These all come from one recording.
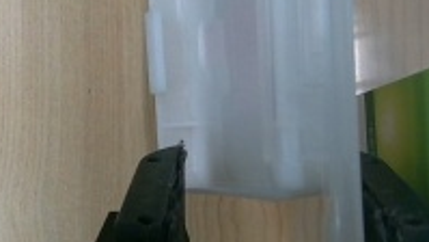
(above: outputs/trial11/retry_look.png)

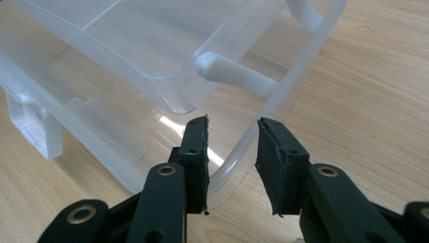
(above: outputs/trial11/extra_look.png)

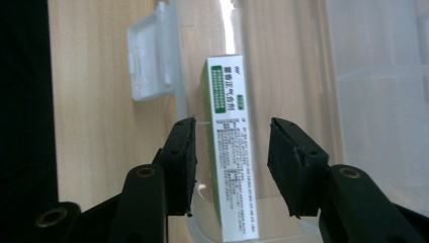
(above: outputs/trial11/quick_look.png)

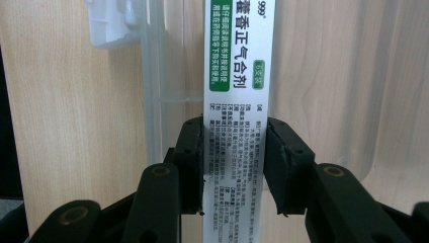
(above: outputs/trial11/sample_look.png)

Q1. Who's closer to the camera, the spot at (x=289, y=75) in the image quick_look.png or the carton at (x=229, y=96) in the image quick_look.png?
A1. the carton at (x=229, y=96) in the image quick_look.png

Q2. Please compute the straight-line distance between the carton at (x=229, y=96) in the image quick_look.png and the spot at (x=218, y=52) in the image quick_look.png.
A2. approx. 117 mm

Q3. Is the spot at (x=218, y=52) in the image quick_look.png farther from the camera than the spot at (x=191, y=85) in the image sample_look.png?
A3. yes

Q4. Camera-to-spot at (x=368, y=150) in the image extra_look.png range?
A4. approx. 191 mm

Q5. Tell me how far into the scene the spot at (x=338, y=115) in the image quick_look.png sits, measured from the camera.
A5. approx. 275 mm

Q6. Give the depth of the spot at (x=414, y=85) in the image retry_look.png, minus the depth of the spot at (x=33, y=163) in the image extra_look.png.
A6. -134 mm

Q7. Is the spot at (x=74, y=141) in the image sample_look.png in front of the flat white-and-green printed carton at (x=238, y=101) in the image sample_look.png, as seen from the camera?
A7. no

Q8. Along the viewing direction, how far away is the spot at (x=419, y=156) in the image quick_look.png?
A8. approx. 284 mm

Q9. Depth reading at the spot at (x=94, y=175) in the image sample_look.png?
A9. approx. 194 mm

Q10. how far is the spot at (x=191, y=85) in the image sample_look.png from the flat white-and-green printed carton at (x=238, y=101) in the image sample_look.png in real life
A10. approx. 99 mm

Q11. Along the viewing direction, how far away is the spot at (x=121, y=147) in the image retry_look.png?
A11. approx. 168 mm

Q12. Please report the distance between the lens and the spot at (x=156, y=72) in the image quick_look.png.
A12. approx. 187 mm

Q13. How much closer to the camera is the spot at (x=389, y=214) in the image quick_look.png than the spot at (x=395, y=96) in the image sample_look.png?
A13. 142 mm

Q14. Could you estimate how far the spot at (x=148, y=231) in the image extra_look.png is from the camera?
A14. approx. 48 mm

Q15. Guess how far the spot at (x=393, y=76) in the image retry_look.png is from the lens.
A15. approx. 164 mm

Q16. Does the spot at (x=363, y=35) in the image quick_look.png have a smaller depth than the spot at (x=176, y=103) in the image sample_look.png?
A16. no

